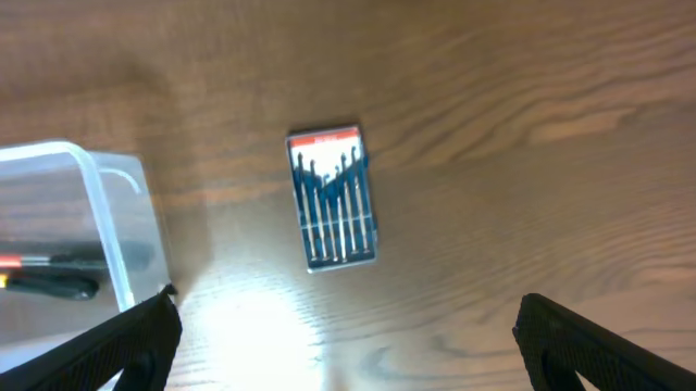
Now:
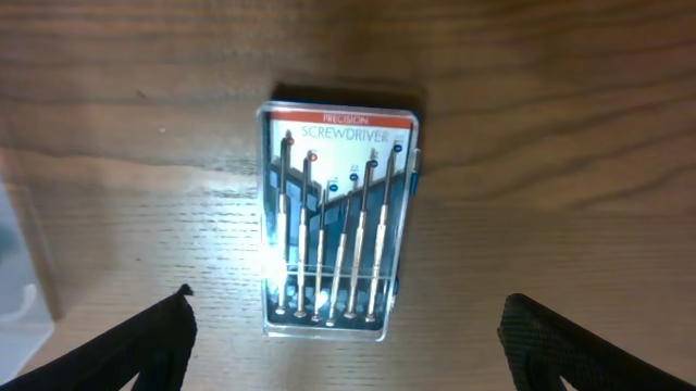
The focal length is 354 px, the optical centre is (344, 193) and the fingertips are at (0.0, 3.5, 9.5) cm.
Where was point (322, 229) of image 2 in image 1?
[327, 199]
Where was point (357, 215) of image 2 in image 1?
[343, 188]
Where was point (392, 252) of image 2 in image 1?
[366, 206]
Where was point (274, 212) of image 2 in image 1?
[301, 196]
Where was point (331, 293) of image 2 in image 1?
[340, 239]
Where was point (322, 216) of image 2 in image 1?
[325, 192]
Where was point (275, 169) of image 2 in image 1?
[297, 173]
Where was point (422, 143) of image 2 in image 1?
[364, 142]
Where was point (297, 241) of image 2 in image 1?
[315, 211]
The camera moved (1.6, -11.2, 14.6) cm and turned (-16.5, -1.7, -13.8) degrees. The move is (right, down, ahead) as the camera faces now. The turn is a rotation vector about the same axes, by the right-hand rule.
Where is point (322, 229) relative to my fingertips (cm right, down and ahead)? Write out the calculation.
In image 1: (327, 199)
Lens distortion: small
Corrected for the turn = (327, 199) rotated by (16.5, 1.7, 13.8) degrees = (349, 93)
Disparity in y = 93 - 229 = -136 px
Pixels from centre = 93 - 193 = -100 px
Depth = (focal length × move down - pixels from centre × move ahead) / disparity = (354 × (-11.2) - (-100) × 14.6) / (-136) = (-3964.8 - (-1460)) / (-136) = -2504.8 / (-136) = 18.4 cm
Right of the camera = (x - centre x) × depth / focal length = (322 - 344) × 18.4 / 354 = -1.1 cm
Down from the camera = (y - centre y) × depth / focal length = (229 - 193) × 18.4 / 354 = 1.9 cm
Offset = (right, down, depth) - fingertips = (-1.1, 1.9, 18.4) - (0.0, 3.5, 9.5) = (-1.1, -1.6, 8.9) cm
If I closed now, would that point be between the fingertips? no
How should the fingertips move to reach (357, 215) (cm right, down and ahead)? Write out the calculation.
In image 1: (343, 188)
Lens distortion: small
Corrected for the turn = (343, 188) rotated by (16.5, 1.7, 13.8) degrees = (368, 85)
Disparity in y = 85 - 215 = -130 px
Pixels from centre = 85 - 193 = -108 px
Depth = (focal length × move down - pixels from centre × move ahead) / disparity = (354 × (-11.2) - (-108) × 14.6) / (-130) = (-3964.8 - (-1576.8)) / (-130) = -2388 / (-130) = 18.4 cm
Right of the camera = (x - centre x) × depth / focal length = (357 - 344) × 18.4 / 354 = 0.7 cm
Down from the camera = (y - centre y) × depth / focal length = (215 - 193) × 18.4 / 354 = 1.1 cm
Offset = (right, down, depth) - fingertips = (0.7, 1.1, 18.4) - (0.0, 3.5, 9.5) = (0.7, -2.4, 8.9) cm
If I closed now, would that point be between the fingertips? no
